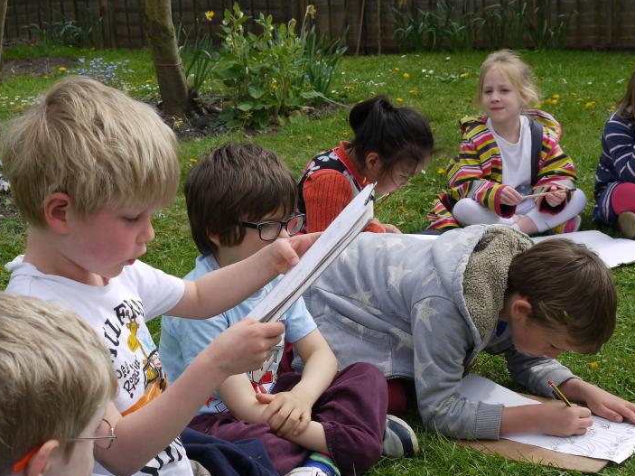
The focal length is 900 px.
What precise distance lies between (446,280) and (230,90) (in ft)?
13.4

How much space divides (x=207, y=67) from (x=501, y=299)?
15.0ft

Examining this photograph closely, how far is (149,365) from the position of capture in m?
1.93

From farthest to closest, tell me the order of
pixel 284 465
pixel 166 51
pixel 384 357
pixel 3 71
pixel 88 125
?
pixel 3 71
pixel 166 51
pixel 384 357
pixel 284 465
pixel 88 125

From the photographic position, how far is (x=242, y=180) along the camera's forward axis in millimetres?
2633

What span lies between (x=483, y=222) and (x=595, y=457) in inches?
91.1

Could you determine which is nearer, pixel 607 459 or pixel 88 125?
pixel 88 125

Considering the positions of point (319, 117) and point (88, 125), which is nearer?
point (88, 125)

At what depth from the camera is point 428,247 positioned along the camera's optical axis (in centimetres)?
294

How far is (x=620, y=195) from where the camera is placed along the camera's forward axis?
469 centimetres

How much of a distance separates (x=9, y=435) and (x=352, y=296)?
72.6 inches

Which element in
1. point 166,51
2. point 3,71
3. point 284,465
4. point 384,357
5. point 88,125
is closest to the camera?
point 88,125

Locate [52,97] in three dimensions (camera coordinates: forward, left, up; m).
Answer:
(1.81, 0.54, 0.29)

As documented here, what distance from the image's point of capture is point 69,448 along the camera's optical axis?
1.39 metres

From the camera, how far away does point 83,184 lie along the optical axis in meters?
1.69

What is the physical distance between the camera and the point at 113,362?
1.80 meters

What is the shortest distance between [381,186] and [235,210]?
1.28m

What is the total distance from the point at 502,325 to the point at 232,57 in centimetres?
393

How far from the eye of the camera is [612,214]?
476 centimetres

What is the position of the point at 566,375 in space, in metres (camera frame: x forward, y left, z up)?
(2.99, -0.83, -0.46)

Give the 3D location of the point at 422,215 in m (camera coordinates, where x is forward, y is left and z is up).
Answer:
(5.01, -0.58, 0.13)

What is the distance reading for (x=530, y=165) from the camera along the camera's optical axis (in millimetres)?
4853

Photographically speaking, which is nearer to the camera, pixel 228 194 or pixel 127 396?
pixel 127 396
